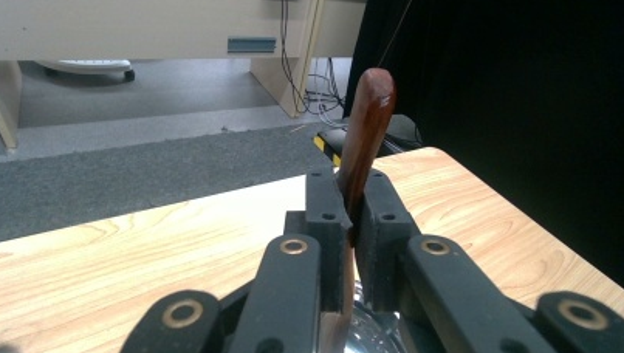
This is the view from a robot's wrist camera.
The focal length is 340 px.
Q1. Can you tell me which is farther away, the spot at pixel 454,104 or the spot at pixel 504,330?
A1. the spot at pixel 454,104

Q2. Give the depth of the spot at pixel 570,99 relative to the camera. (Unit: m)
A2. 1.043 meters

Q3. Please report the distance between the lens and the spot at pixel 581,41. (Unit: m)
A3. 0.992 meters

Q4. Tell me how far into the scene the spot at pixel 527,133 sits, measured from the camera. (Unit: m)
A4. 1.174 meters

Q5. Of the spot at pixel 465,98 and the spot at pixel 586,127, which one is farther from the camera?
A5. the spot at pixel 465,98

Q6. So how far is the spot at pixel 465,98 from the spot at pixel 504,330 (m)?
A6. 1.466 meters

